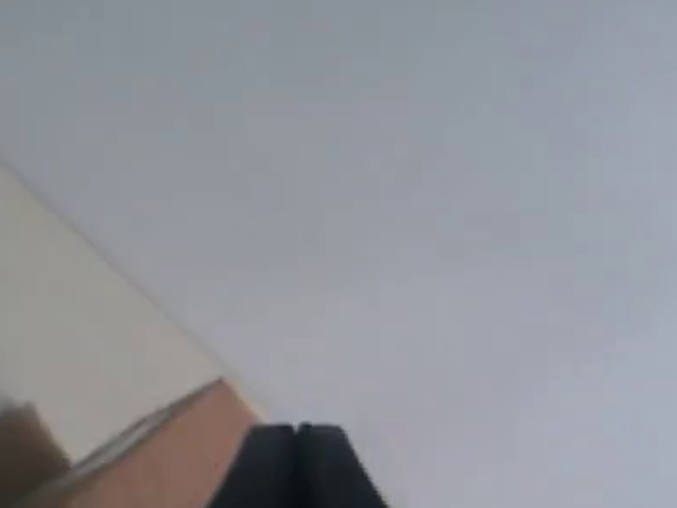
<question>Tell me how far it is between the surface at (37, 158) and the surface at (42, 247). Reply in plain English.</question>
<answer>The real-world distance between the surface at (37, 158) and the surface at (42, 247) is approximately 7.4 cm.</answer>
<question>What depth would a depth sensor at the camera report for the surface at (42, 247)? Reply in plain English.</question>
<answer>Along the camera's viewing axis, the surface at (42, 247) is 62.5 cm out.</answer>
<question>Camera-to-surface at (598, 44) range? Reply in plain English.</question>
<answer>Along the camera's viewing axis, the surface at (598, 44) is 61.9 cm out.</answer>
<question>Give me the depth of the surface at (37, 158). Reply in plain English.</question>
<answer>Measured from the camera, the surface at (37, 158) is 64.9 cm away.</answer>
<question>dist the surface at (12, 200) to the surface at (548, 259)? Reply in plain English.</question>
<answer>Straight-line distance, the surface at (12, 200) to the surface at (548, 259): 42.7 cm.</answer>
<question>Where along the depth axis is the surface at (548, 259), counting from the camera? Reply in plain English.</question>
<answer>Relative to the camera, the surface at (548, 259) sits at a depth of 70.9 cm.</answer>
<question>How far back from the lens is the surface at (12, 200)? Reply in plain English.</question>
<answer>The estimated depth of the surface at (12, 200) from the camera is 63.8 cm.</answer>
